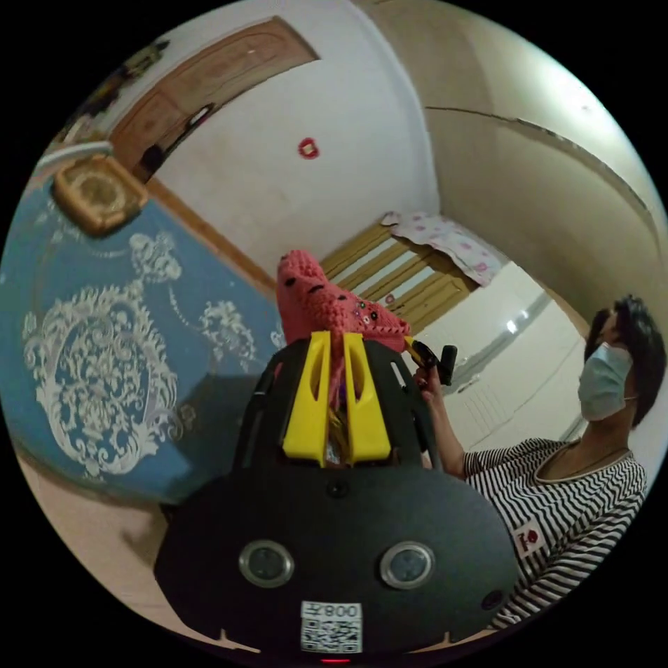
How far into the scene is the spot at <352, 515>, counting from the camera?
0.039 m.
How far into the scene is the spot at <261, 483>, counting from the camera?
0.046 m.
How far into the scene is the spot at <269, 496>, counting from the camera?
0.043 m.
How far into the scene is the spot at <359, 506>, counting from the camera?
0.041 m.
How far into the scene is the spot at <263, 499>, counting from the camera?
0.042 m.
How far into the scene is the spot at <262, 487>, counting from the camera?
0.045 m.
